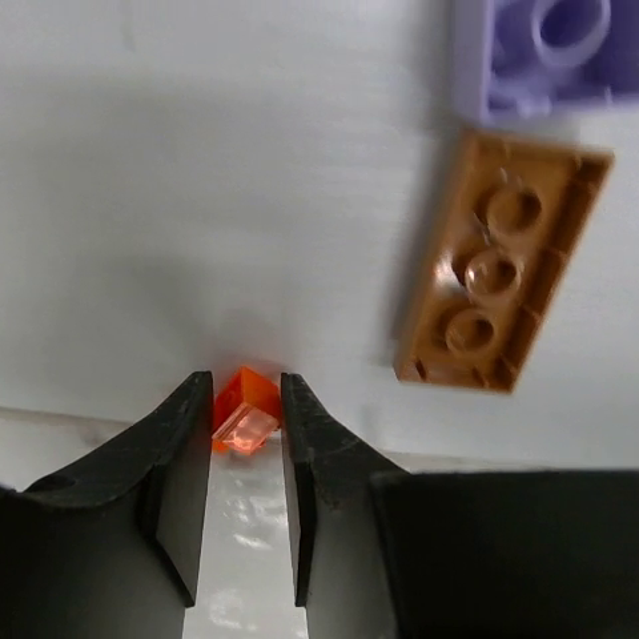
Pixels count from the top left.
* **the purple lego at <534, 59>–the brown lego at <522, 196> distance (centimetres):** 3.1
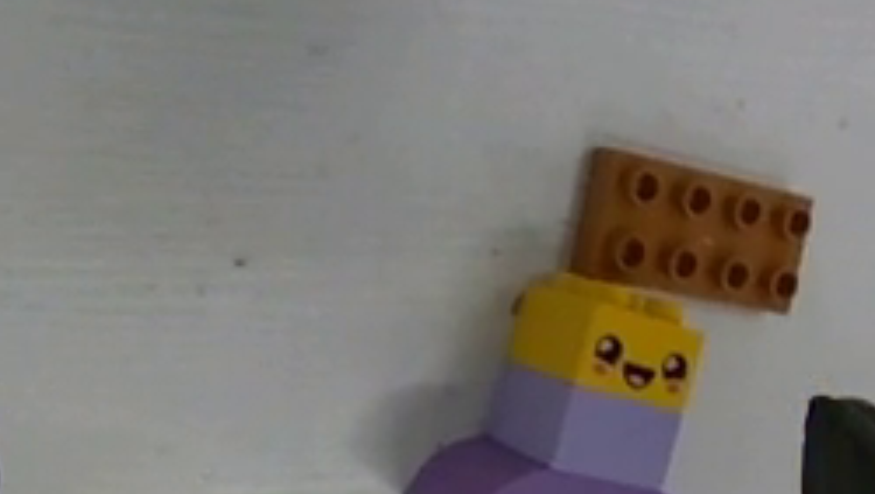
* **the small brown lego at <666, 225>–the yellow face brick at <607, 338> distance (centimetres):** 4.4
